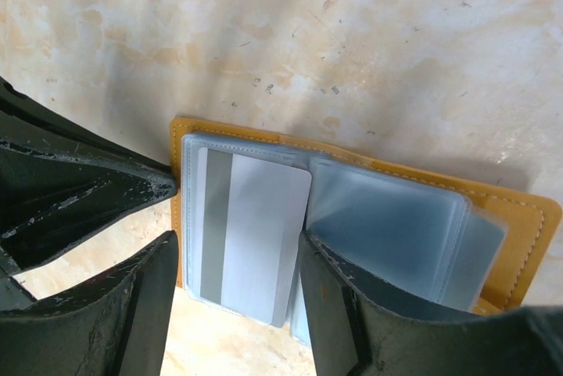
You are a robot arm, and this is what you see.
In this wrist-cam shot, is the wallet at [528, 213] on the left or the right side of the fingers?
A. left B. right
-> B.
